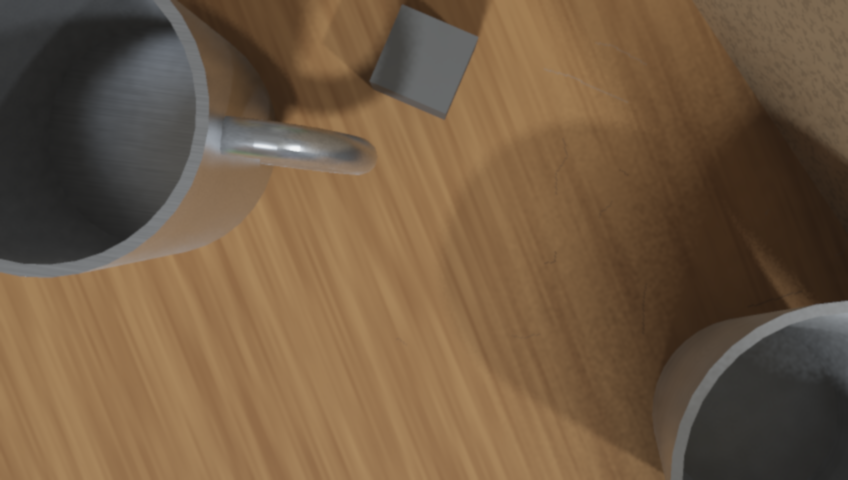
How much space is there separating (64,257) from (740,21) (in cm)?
20.9

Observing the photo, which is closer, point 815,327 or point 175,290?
point 815,327

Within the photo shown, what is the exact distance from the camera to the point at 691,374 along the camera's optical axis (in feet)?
0.976

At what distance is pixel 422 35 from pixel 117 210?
0.116 m

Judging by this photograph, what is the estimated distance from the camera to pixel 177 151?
1.174ft

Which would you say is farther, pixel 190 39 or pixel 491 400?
pixel 491 400

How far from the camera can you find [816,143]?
0.336m

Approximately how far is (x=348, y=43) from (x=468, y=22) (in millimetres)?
40

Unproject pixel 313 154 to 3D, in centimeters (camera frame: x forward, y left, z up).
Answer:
(26.8, 2.7, 2.1)

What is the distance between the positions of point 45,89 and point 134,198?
0.044 metres

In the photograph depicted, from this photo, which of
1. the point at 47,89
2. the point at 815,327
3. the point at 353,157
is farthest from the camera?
the point at 47,89

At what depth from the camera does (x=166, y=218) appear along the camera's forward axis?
0.250m

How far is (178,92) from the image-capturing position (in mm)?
357

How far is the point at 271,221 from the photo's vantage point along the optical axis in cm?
36.2

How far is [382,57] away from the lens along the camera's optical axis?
0.335 m

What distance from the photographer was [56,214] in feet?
1.100

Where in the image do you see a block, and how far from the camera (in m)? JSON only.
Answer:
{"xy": [423, 62], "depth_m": 0.335}

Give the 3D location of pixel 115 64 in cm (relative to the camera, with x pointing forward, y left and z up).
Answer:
(35.7, 10.1, 5.8)
